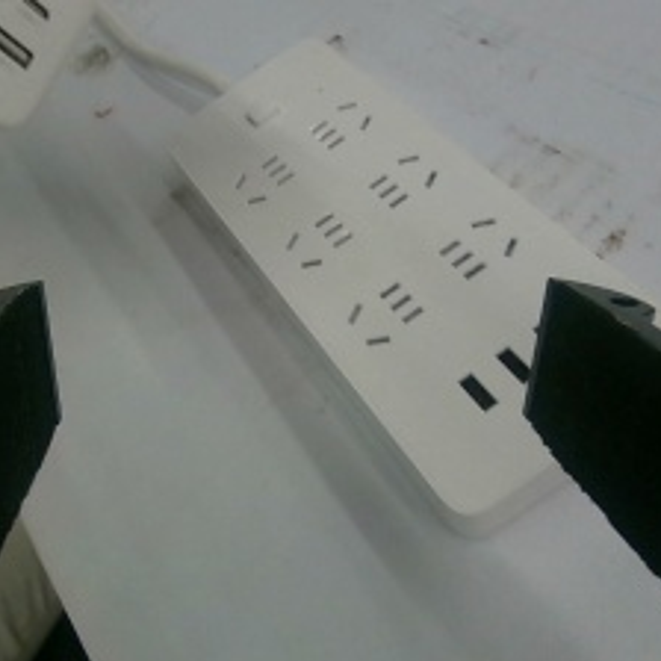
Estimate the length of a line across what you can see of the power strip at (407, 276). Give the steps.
Actual span: about 8.5 cm
Edges: (318, 345), (515, 194)
Apparent span = sqrt((515 - 318)^2 + (345 - 194)^2) = 248 px
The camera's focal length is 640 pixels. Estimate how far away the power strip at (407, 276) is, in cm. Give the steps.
Distance from the camera = focal length * actual span / apparent span = 640 * 8.5 / 248 = 21.9 cm
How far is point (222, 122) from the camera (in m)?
0.287
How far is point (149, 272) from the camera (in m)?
0.301
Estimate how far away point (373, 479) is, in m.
0.221
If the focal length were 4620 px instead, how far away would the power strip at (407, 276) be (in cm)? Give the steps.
Distance from the camera = focal length * actual span / apparent span = 4620 * 8.5 / 248 = 158.3 cm
